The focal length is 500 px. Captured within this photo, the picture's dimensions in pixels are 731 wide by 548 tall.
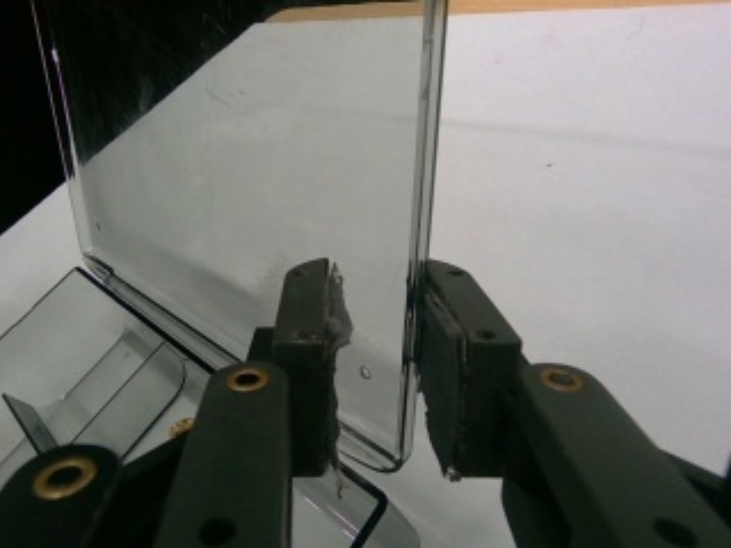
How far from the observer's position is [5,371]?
20.1cm

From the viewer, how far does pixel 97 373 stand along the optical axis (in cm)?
22.9

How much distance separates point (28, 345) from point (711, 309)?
25.8 cm

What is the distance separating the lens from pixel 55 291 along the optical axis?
207 millimetres

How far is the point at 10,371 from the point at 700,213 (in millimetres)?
279

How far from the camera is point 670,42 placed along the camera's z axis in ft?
0.822

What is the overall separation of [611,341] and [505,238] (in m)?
0.059

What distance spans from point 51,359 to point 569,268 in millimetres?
222

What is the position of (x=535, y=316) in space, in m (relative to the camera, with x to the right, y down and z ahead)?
(0.059, 0.015, 0.178)

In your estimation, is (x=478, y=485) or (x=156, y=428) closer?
(x=478, y=485)

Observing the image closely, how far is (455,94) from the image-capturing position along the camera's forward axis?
0.923ft

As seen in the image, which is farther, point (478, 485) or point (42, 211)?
point (42, 211)

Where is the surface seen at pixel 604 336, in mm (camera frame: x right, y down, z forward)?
(77, 20, 165)

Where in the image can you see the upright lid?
(238,172)

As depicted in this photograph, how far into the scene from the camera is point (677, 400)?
146 mm

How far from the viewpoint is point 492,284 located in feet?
0.631

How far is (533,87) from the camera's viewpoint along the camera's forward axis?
0.263 m
